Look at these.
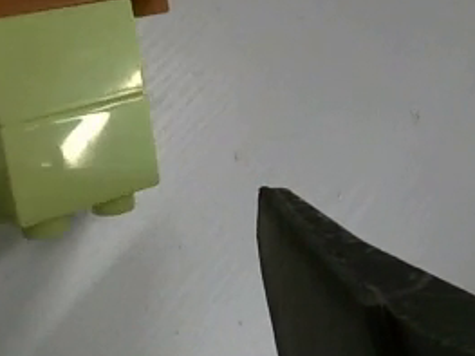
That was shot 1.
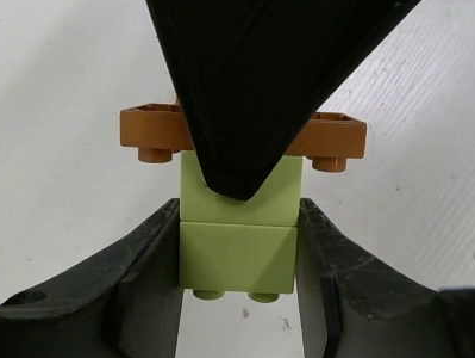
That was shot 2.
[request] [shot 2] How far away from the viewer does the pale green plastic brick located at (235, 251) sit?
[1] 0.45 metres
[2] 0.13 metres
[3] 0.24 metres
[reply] 2
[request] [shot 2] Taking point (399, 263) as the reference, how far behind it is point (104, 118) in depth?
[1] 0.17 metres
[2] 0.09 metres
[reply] 2
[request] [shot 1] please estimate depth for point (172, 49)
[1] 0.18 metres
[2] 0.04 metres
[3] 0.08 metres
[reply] 1
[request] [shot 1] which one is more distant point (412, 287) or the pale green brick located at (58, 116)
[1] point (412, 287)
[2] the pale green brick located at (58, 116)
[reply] 2
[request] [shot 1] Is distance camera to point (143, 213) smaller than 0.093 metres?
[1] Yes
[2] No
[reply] 2
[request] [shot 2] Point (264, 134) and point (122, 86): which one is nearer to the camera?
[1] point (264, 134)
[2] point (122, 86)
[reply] 1
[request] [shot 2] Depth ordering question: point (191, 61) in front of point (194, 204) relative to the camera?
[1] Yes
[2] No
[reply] 1
